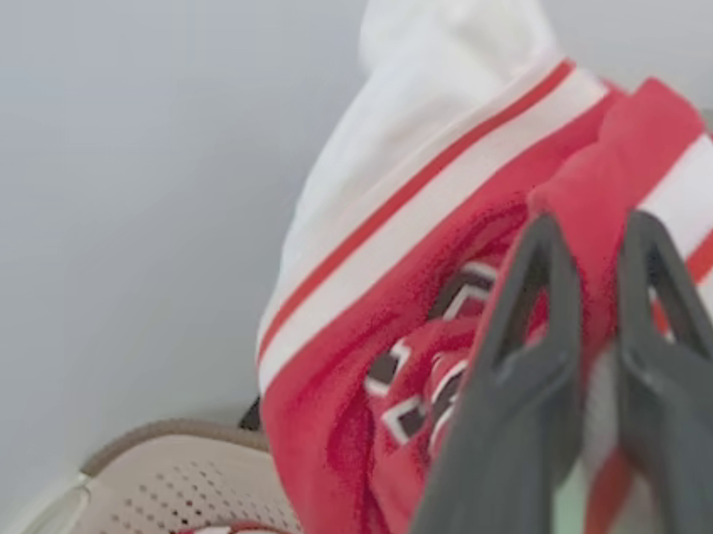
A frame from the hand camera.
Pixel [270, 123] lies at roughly 670mm from the camera.
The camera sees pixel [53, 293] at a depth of 597mm.
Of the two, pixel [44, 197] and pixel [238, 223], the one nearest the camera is pixel [44, 197].
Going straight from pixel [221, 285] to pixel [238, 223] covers 50mm.
